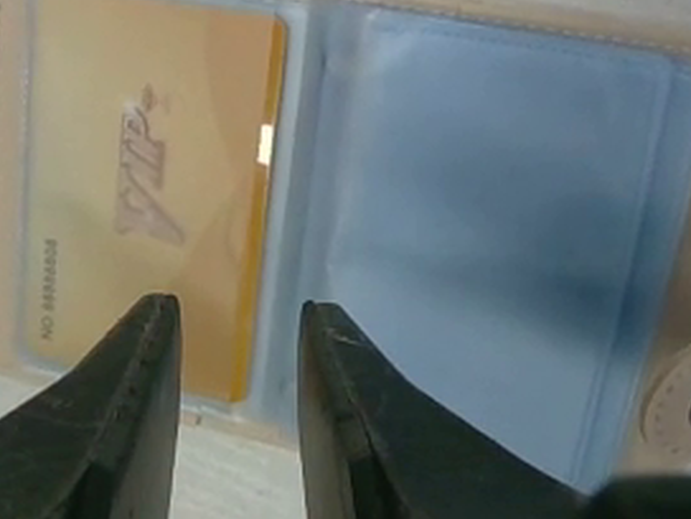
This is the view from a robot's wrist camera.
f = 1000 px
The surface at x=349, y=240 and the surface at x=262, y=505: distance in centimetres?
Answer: 7.2 cm
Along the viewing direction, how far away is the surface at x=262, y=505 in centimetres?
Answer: 23.8 cm
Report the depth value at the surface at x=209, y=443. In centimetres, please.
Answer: 23.6 cm
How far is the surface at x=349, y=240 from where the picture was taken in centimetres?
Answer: 20.7 cm
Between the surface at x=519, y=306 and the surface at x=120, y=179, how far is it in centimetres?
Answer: 8.8 cm
